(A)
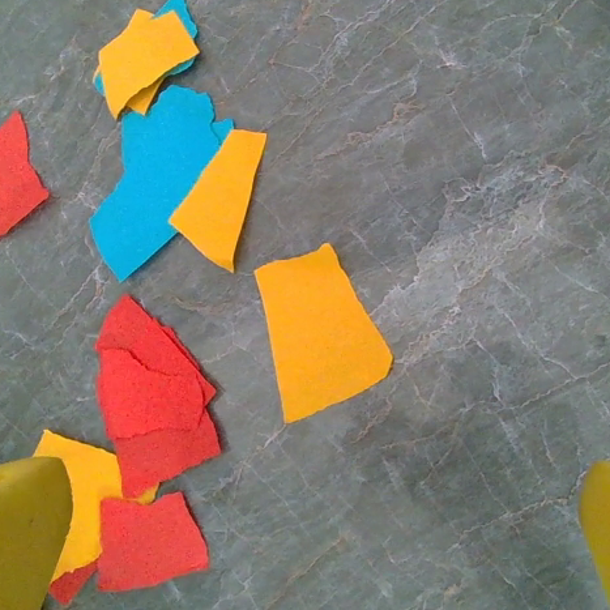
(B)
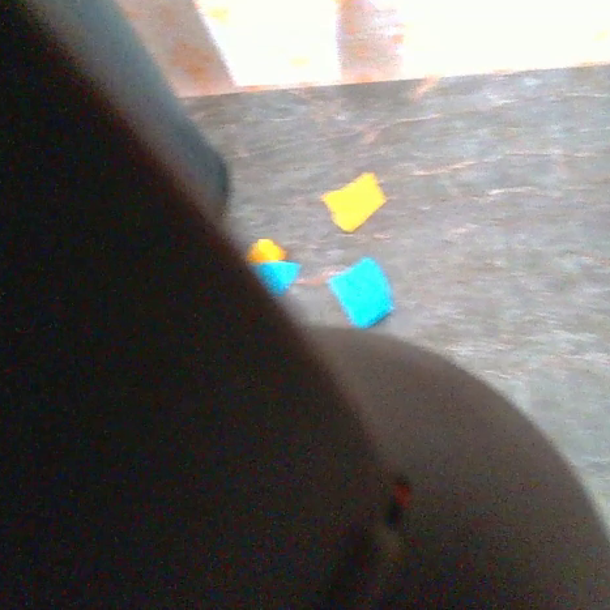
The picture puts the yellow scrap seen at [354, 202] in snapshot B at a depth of 17.5 inches.
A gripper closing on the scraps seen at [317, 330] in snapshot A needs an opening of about 1.7 inches.
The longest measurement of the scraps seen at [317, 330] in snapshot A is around 2.5 inches.
